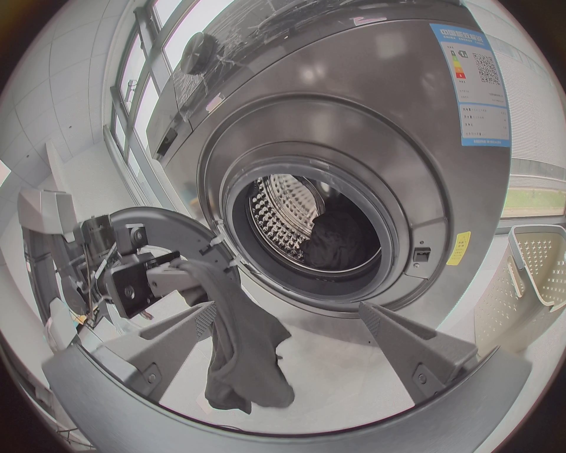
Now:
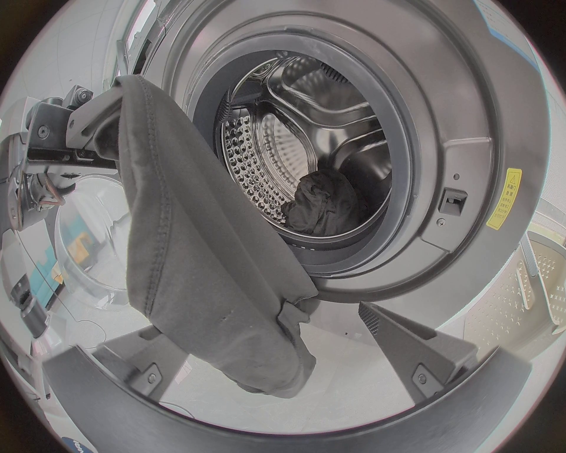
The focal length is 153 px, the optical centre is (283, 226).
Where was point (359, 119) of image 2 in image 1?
hidden
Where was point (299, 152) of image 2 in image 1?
[308, 195]
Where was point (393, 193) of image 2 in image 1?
[383, 251]
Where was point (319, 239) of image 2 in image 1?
[337, 273]
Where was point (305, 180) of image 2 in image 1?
[318, 225]
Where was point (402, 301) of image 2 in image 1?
[403, 312]
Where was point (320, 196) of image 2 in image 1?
[333, 237]
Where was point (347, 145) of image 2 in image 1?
hidden
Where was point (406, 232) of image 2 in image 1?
[395, 273]
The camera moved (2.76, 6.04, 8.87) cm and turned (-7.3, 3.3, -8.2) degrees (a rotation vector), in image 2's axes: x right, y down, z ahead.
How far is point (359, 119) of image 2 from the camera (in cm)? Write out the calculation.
Match in image 1: hidden, so can't triangulate
Depth ≈ 28.5 cm
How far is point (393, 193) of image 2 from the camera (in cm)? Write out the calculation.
Match in image 1: (383, 251)
Lens distortion: too large to triangulate
Depth ≈ 10.9 cm
